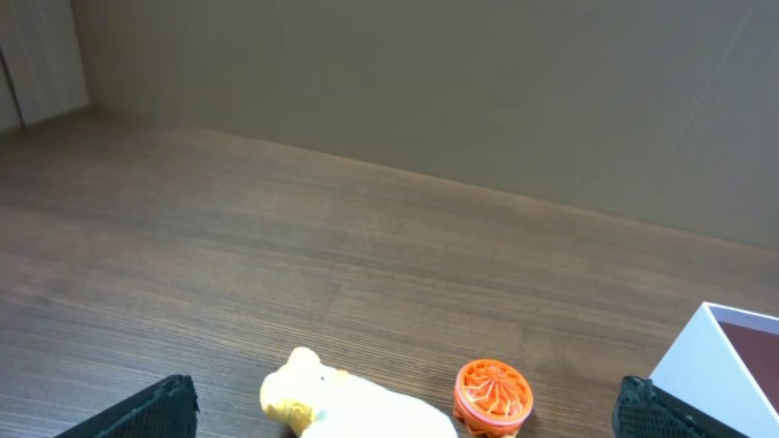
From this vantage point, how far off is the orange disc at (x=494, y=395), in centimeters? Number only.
28.5
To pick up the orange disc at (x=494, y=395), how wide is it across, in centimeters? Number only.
5.0
